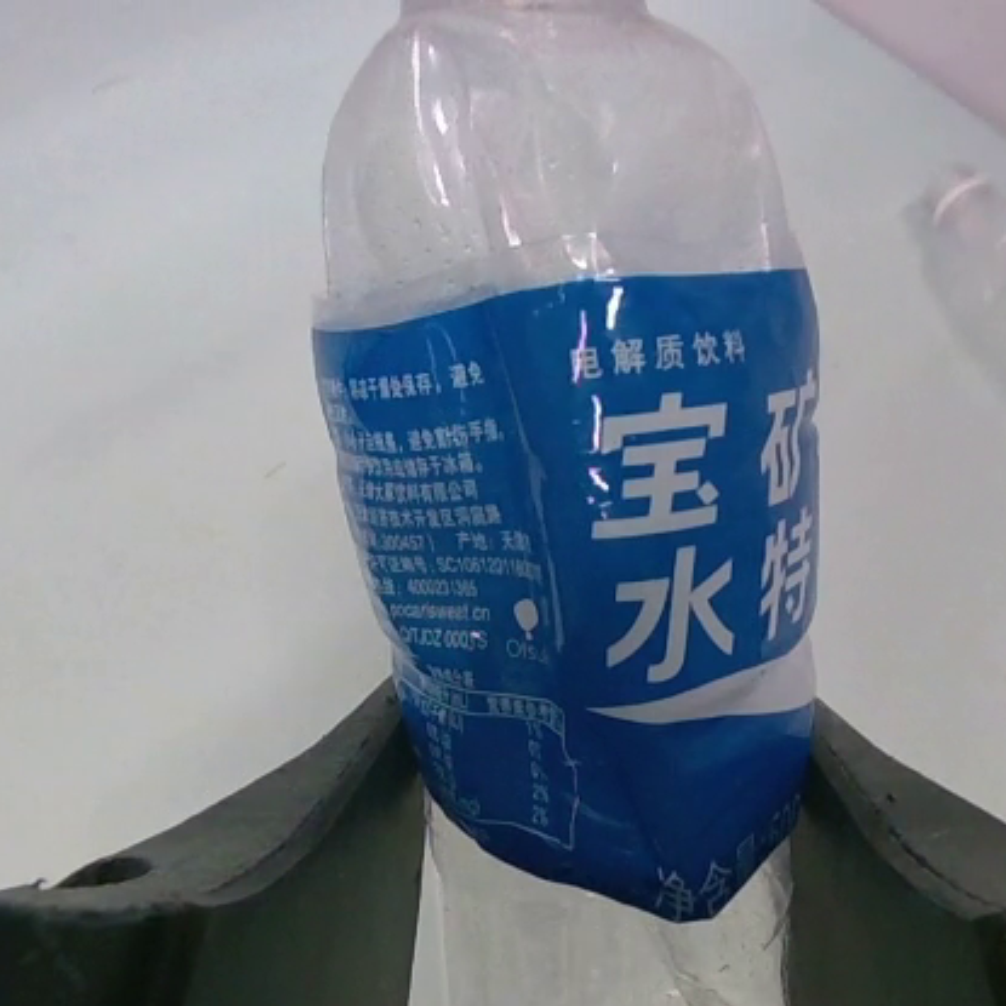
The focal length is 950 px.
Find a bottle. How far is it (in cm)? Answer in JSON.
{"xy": [566, 316], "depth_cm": 8.3}
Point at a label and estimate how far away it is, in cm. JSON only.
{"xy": [578, 461], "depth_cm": 8.6}
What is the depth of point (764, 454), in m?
0.091
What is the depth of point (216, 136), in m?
0.443
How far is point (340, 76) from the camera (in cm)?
47.8
